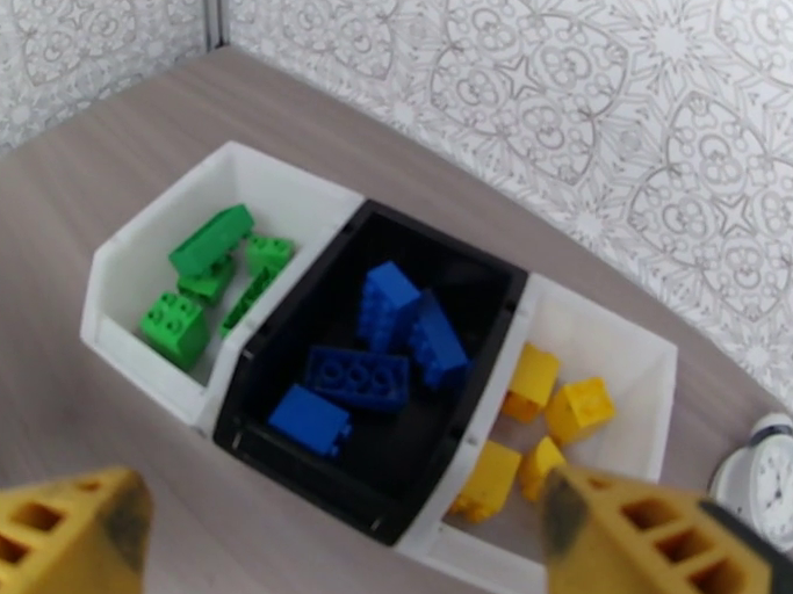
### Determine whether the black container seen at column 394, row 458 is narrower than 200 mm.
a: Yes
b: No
a

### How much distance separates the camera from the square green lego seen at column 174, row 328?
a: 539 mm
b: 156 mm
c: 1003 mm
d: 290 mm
d

